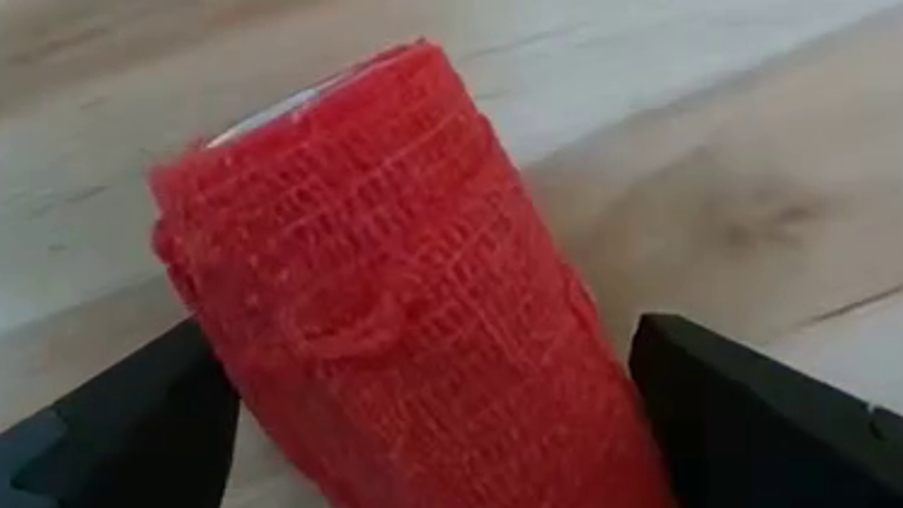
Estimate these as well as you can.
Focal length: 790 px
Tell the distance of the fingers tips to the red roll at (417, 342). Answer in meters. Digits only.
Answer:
0.030
